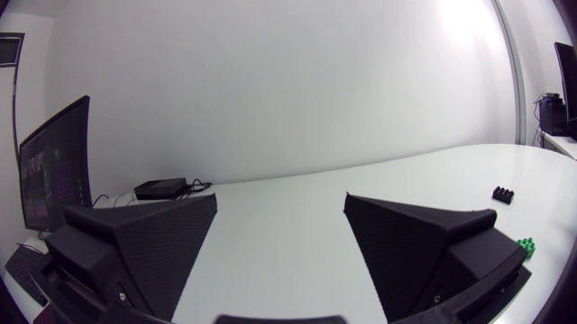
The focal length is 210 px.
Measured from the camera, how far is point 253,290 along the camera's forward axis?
258mm

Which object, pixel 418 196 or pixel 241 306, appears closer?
pixel 241 306

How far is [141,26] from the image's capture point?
0.70 meters

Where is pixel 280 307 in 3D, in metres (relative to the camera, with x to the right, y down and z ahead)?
(0.003, 0.221, 0.218)

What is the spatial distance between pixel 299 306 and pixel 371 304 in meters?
0.10

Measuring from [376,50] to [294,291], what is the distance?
2.659ft

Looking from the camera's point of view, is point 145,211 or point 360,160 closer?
point 145,211

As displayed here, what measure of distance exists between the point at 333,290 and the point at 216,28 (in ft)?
2.91

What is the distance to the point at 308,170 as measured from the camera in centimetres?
79.9

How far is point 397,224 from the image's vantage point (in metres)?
0.07

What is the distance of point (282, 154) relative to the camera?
0.79 meters

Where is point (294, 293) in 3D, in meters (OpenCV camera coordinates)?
(0.022, 0.214, 0.241)

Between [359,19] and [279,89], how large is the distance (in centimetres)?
43.7

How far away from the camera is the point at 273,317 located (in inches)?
7.89

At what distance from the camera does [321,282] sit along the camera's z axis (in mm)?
255

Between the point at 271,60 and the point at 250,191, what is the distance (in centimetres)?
48.4

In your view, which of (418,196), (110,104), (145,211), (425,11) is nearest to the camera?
(145,211)

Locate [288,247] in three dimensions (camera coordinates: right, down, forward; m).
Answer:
(0.018, 0.195, 0.363)

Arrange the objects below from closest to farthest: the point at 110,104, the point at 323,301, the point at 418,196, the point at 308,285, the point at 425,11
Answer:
the point at 323,301
the point at 308,285
the point at 418,196
the point at 425,11
the point at 110,104

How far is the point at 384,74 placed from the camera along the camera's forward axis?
27.18 inches

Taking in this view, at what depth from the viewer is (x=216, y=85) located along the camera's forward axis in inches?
29.55

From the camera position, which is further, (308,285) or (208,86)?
(208,86)

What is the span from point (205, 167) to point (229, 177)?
4.57 inches
